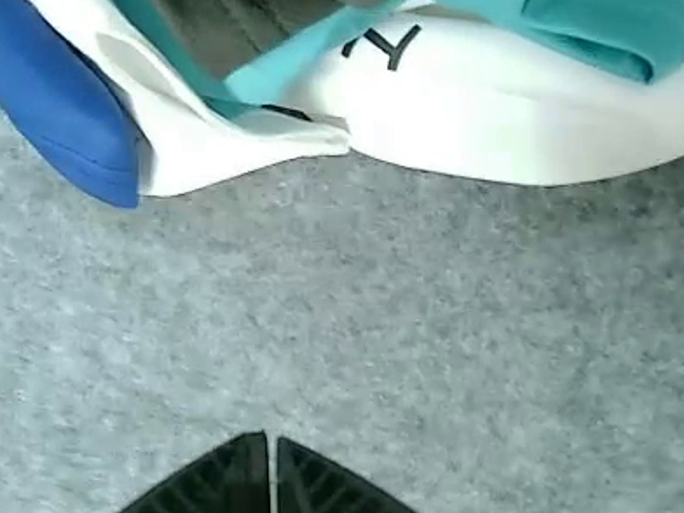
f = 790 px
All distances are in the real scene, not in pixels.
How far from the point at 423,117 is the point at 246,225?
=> 7.1 centimeters
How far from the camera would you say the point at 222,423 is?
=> 26.6 centimeters
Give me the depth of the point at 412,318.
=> 25.0 centimeters
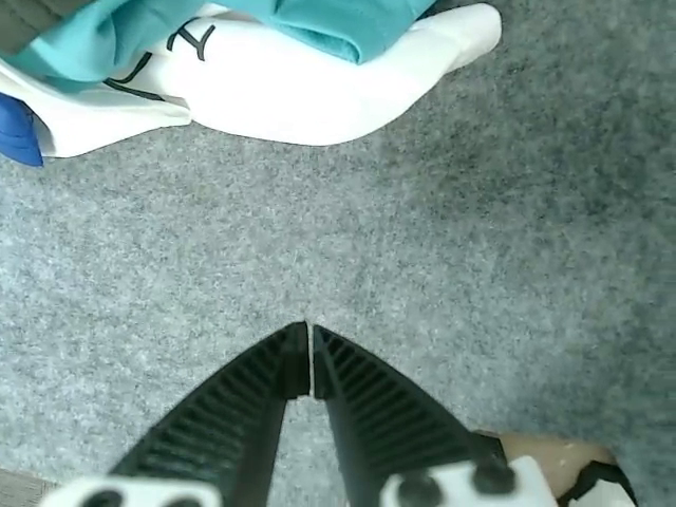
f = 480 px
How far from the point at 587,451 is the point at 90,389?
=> 24.2 centimeters
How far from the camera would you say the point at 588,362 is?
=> 20.7 centimeters
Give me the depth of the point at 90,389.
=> 24.4 centimeters
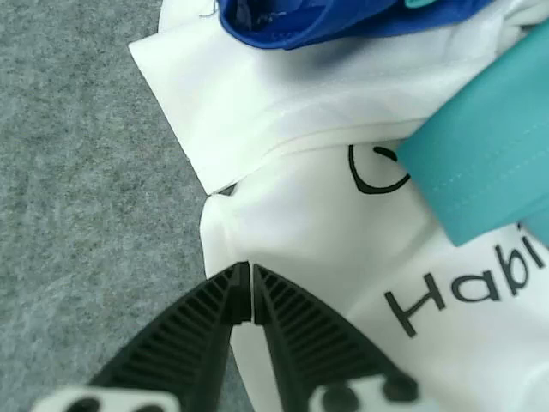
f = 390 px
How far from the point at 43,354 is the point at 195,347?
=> 8.8 centimeters
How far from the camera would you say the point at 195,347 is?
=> 9.2 centimeters
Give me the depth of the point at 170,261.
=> 15.7 centimeters
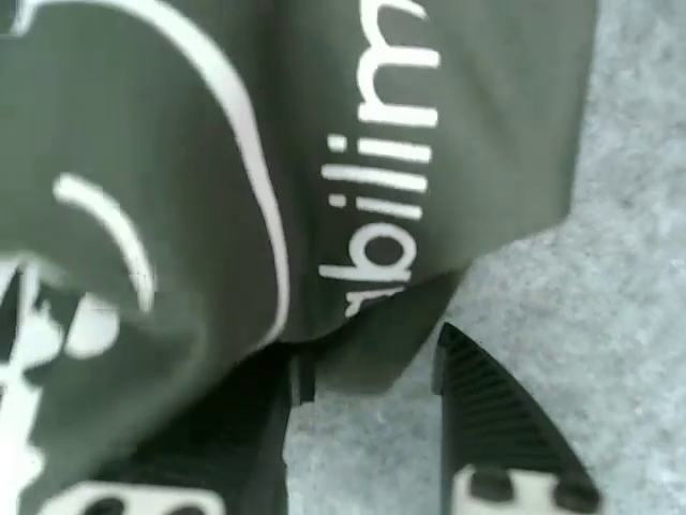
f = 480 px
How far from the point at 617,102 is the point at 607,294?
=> 4.9 centimeters
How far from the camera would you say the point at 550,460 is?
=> 8.2 centimeters
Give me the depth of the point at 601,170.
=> 12.0 centimeters
